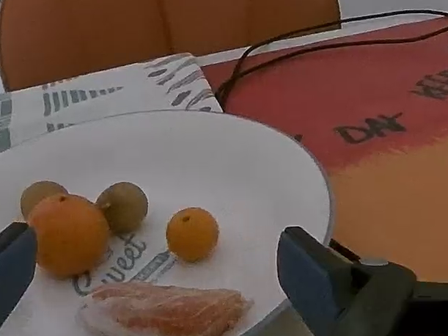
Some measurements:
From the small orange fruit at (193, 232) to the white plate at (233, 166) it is 5.6 centimetres.
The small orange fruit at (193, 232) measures 2.4 centimetres across.
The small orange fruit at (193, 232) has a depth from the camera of 24.0 centimetres.
